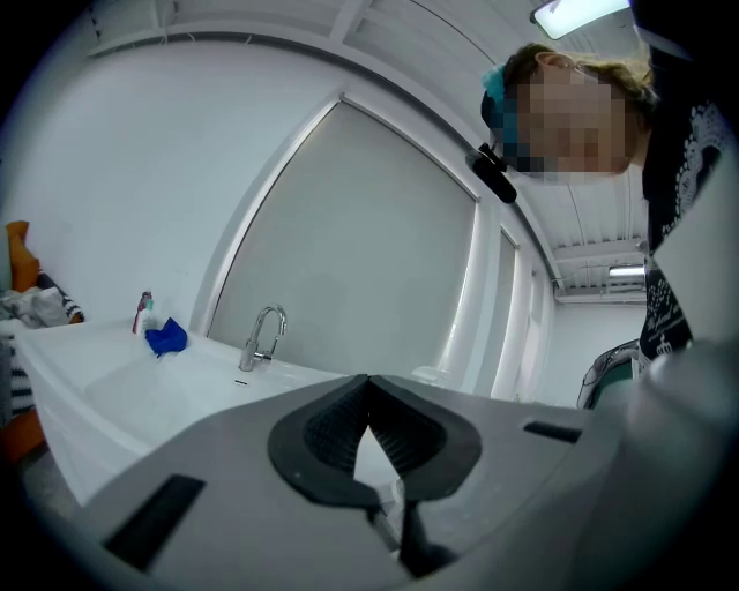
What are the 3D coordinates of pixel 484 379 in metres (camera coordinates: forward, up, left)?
(1.593, -0.963, -1.268)

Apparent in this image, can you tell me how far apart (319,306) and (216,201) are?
662mm

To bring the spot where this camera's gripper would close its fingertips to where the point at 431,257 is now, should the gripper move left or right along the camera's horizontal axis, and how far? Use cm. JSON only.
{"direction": "right", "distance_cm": 44.7}

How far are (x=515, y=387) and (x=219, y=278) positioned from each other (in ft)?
11.24

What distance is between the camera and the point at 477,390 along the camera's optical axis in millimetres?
1538

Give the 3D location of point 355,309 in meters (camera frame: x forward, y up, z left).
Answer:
(0.952, -0.100, 0.077)

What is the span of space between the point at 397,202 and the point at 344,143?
53.9 centimetres

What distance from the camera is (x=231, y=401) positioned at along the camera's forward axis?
0.36 m

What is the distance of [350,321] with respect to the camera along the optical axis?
0.94m

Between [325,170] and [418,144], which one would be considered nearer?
[325,170]

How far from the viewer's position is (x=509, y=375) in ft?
5.31

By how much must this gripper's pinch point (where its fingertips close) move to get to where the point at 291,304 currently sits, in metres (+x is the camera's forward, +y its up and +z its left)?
(0.695, -0.006, 0.385)

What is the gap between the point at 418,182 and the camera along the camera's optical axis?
119.6cm

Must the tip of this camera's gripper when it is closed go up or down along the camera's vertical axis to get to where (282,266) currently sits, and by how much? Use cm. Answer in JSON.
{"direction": "up", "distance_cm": 17.9}

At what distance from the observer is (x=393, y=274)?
1067 mm

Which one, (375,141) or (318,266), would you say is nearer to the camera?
(318,266)

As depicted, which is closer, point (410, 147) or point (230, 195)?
point (230, 195)

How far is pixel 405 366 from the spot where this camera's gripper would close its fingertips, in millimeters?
1125

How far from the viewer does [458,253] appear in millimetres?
1379

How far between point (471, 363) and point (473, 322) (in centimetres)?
31.8

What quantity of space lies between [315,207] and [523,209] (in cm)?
226.2

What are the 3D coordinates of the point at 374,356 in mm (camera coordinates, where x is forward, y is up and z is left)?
(1004, -385, -34)

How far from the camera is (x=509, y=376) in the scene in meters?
1.61

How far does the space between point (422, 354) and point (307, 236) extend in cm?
106.9

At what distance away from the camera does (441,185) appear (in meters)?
1.32

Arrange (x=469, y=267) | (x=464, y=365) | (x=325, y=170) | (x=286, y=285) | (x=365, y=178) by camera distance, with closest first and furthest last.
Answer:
(x=286, y=285) < (x=325, y=170) < (x=365, y=178) < (x=464, y=365) < (x=469, y=267)

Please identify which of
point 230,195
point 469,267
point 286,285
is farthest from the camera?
point 469,267
